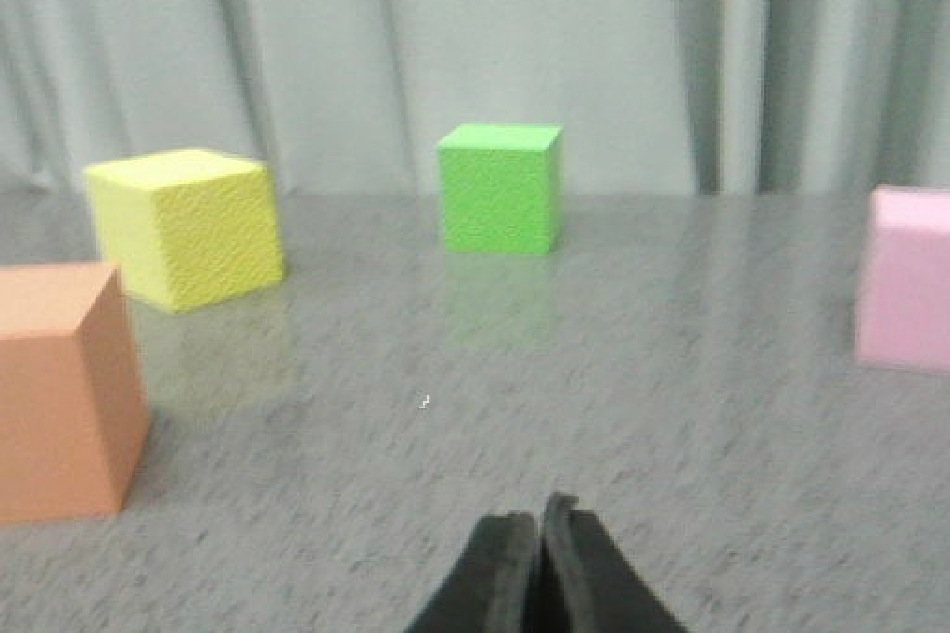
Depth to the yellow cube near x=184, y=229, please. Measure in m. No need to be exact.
0.42 m

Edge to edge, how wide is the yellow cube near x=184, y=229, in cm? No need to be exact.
9 cm

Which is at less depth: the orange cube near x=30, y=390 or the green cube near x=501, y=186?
the orange cube

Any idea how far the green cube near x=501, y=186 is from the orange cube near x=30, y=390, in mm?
286 mm

